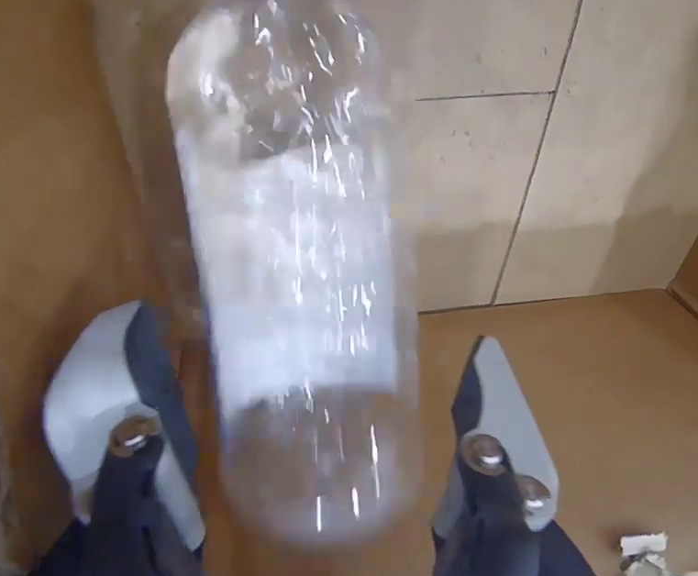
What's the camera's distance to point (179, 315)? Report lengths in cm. 21.7 centimetres
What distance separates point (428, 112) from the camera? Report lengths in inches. 7.5 inches
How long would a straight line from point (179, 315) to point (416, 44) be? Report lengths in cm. 15.8 centimetres
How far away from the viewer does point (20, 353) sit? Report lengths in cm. 8.3 centimetres
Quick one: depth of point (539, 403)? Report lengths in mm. 199 millimetres
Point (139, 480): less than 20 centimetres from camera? yes
